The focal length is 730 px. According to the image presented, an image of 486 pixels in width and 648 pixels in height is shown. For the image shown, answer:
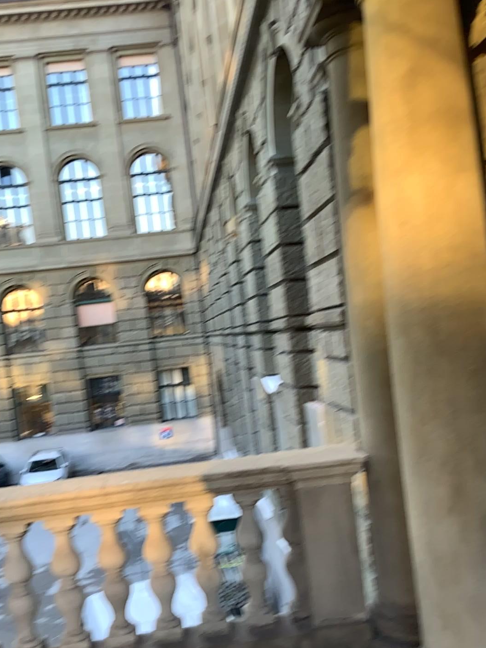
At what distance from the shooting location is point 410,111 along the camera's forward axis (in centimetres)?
282

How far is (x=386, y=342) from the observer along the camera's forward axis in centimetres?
313

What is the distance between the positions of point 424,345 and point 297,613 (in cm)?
154

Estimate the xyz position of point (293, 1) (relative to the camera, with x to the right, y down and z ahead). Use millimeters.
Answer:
(265, -1693, 3926)

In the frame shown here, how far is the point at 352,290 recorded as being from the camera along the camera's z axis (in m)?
3.56

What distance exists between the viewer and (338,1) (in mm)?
3526

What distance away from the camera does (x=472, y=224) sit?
285 cm

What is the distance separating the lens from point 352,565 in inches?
138

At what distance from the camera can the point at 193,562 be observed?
3.47m

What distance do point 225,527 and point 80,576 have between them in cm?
73

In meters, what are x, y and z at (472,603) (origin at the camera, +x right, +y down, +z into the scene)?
(0.88, 1.07, 2.78)

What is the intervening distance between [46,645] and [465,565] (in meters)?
2.00

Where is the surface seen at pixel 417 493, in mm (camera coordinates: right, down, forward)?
(679, 659, 2834)

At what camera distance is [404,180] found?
2.84 meters

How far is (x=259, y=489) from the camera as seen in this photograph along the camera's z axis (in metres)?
3.47

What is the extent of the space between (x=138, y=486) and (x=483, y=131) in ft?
7.37

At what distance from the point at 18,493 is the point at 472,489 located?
80.6 inches

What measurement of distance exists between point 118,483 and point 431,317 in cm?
165
